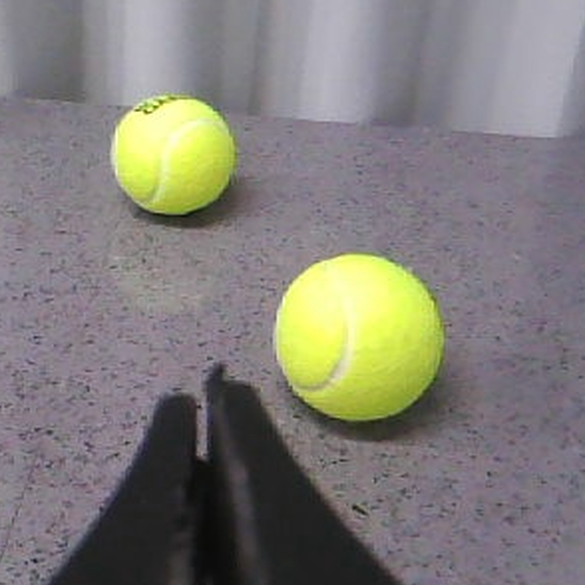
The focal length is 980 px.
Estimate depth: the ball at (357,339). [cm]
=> 36.7 cm
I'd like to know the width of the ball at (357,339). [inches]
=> 2.6 in
